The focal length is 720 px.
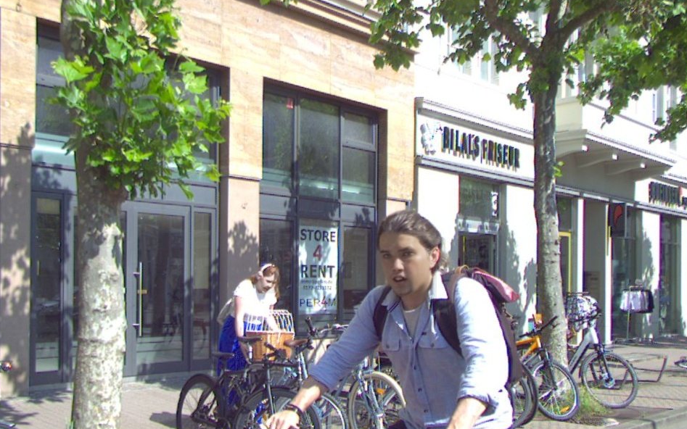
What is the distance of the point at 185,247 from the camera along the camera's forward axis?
10.5 m

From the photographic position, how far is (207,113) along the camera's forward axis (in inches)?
189

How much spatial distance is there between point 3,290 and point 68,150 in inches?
181

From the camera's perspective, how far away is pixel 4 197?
8283 millimetres

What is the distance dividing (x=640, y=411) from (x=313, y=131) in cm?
903

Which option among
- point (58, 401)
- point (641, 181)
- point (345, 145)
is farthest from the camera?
point (641, 181)

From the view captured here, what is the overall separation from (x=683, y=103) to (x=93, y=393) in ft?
43.7

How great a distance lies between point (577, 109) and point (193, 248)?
37.0 feet

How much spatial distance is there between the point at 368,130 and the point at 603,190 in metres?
9.01

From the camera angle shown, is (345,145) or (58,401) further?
(345,145)

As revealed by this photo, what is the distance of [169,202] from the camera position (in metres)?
10.3

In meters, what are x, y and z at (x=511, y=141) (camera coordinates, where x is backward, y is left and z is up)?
(-17.32, -3.74, 1.56)

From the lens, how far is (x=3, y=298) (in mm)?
8177

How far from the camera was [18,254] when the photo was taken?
1654 cm

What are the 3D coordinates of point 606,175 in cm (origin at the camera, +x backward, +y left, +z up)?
(-2111, -708, 97)

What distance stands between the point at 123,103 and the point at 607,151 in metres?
16.9

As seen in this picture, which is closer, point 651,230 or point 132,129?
point 132,129

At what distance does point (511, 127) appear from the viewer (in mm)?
17182

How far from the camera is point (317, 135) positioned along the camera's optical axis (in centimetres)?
1587

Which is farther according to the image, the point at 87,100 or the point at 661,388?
the point at 661,388

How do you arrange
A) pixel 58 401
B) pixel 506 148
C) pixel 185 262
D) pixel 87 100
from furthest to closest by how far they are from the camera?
1. pixel 506 148
2. pixel 185 262
3. pixel 58 401
4. pixel 87 100

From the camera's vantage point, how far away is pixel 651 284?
75.8 ft

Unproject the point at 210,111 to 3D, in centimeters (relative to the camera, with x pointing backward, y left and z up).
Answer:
(-483, 90, 66)
